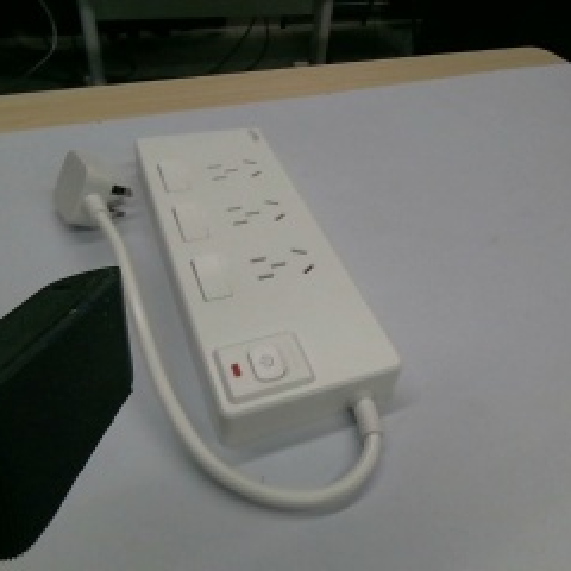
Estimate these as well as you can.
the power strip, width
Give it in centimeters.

8.4 centimeters

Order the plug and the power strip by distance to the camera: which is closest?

The power strip

